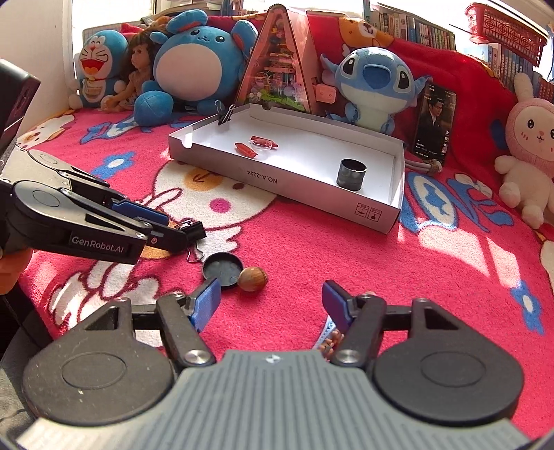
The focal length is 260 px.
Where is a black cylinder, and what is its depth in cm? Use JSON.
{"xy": [350, 171], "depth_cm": 29.7}
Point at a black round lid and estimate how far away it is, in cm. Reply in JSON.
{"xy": [224, 266], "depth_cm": 20.8}
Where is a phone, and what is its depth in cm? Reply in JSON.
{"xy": [431, 141], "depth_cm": 43.0}
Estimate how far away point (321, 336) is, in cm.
16.6
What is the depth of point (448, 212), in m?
0.30
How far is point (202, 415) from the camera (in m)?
0.04
